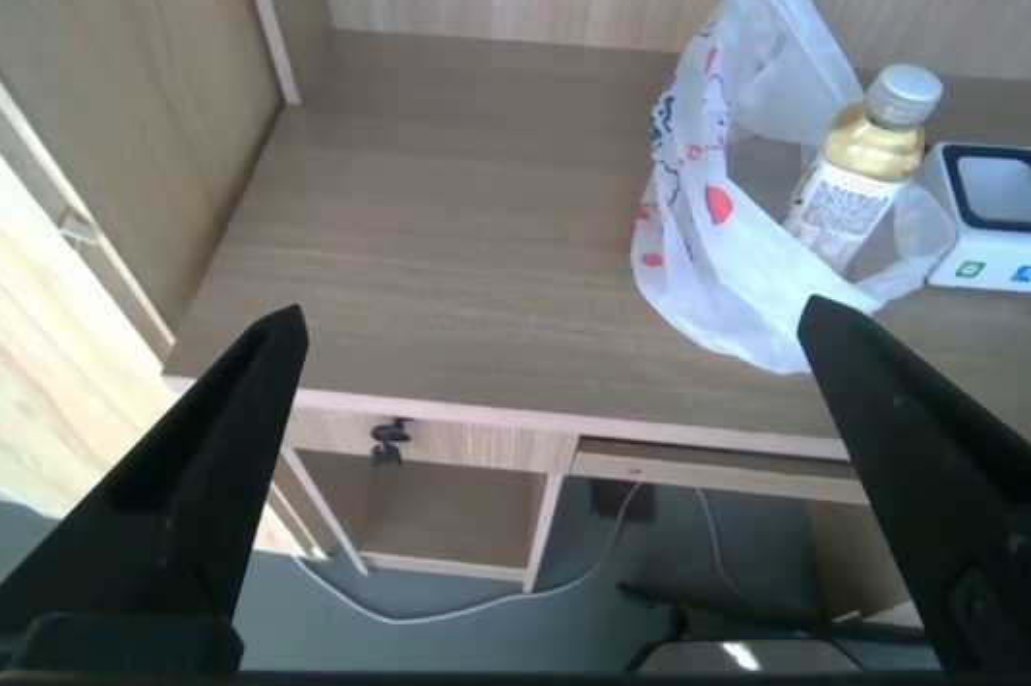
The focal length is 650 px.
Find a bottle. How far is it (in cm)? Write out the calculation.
Position in the image: (867, 163)
Edge pixels: (828, 133), (902, 185)
Apparent span = √((902 − 828)² + (185 − 133)²) = 90 px
Real span ≈ 5.9 cm
Distance from the camera = focal length × real span / apparent span = 650 × 5.9 / 90 = 42.6 cm
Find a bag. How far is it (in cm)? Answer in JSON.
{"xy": [730, 277], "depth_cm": 45.4}
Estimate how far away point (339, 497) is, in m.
0.827
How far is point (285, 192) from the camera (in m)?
0.570
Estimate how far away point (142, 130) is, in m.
0.450
